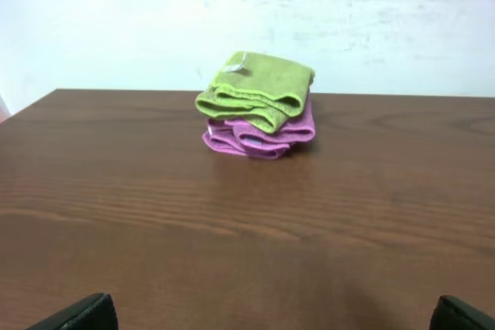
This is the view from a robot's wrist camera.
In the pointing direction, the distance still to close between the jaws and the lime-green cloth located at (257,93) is 327 mm.
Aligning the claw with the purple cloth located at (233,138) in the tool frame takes 46 mm left and 57 mm down.
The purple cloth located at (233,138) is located 350 mm from the end effector's fingertips.
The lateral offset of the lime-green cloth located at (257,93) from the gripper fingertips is 15 mm left.
